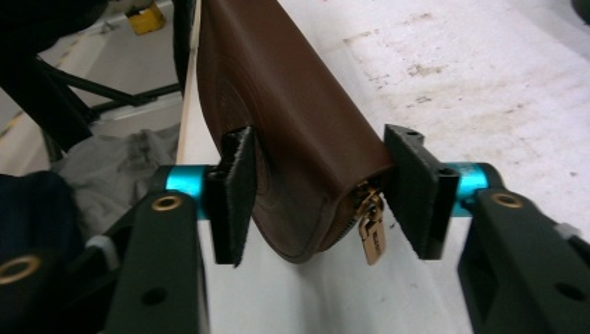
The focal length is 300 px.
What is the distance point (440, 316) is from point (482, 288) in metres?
0.054

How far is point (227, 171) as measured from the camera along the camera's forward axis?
78 millimetres

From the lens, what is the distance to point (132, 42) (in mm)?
2177

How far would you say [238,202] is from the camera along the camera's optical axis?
0.269 ft

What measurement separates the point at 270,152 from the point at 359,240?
0.066 metres

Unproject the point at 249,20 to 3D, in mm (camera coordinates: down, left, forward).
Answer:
(-55, 17, 113)

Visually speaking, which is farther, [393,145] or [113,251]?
[393,145]

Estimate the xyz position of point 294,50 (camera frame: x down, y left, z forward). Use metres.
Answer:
(-0.042, 0.000, 0.111)

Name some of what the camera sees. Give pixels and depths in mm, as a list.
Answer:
- pouch [292,105]: 98 mm

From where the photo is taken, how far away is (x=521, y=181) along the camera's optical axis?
5.51 inches

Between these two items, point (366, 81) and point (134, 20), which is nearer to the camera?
point (366, 81)

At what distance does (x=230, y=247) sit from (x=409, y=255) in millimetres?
86

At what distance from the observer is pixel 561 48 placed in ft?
0.623

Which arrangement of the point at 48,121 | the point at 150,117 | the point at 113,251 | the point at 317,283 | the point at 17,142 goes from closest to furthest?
the point at 113,251 < the point at 317,283 < the point at 48,121 < the point at 150,117 < the point at 17,142

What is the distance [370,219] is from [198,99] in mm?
199

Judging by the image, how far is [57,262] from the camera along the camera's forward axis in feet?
0.182

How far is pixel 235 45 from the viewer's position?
107 millimetres

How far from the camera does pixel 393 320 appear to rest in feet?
0.382
